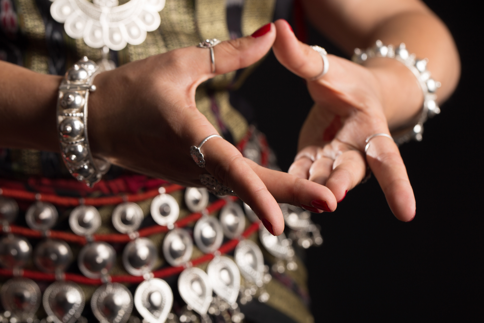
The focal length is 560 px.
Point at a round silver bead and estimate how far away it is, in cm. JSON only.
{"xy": [140, 256], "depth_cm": 39.0}
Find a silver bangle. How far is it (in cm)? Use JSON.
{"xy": [78, 123], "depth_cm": 31.1}
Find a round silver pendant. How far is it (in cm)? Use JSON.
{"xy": [224, 278], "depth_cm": 41.8}
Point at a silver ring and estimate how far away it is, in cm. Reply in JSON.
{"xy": [325, 61], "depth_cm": 33.3}
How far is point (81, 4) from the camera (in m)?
0.382
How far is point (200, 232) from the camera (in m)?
0.414
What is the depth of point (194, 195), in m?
0.414
